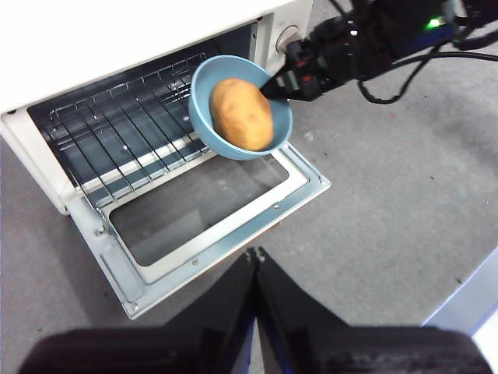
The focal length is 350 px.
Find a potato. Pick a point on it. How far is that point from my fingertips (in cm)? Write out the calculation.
Where the fingertips would meet: at (257, 272), depth ≈ 12.3 cm
Potato: at (241, 111), depth ≈ 40.9 cm
Forward = object depth − fingertip depth = 40.9 − 12.3 = 28.6 cm
Right of the fingertips ≈ -1.6 cm
Down from the fingertips ≈ -11.8 cm
Total distance = √(forward² + right² + down²) = √(28.6² + (-1.6)² + (-11.8)²) = 31.0 cm
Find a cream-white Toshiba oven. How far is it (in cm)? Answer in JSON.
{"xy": [145, 178], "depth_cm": 46.9}
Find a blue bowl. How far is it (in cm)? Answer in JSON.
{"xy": [219, 68], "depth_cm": 41.7}
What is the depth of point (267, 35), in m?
0.42
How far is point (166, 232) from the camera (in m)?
0.46
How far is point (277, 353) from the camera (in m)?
0.08
